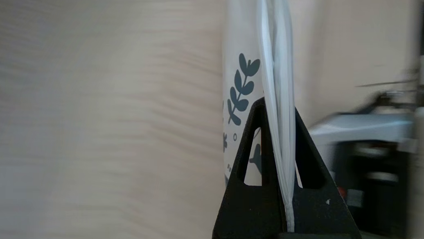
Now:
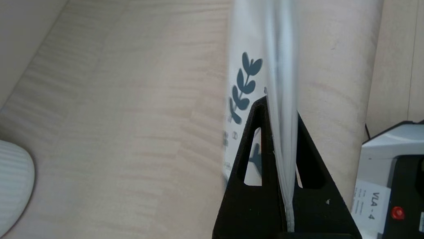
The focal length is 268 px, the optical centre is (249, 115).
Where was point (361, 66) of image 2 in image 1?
[309, 55]
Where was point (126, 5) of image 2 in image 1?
out of view
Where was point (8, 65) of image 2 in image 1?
out of view
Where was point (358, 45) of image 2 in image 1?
[306, 38]
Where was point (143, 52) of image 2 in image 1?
[104, 39]
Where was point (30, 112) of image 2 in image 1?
out of view
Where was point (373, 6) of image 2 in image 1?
[317, 6]
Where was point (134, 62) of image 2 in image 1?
[96, 48]
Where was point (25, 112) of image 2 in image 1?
out of view
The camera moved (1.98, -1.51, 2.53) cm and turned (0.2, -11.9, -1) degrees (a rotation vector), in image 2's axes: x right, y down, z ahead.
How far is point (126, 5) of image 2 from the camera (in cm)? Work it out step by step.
In image 1: out of view, so can't triangulate
Depth by eye: about 30.3 cm
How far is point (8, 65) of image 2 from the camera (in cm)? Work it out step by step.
In image 1: out of view, so can't triangulate
Depth by eye: about 28.5 cm
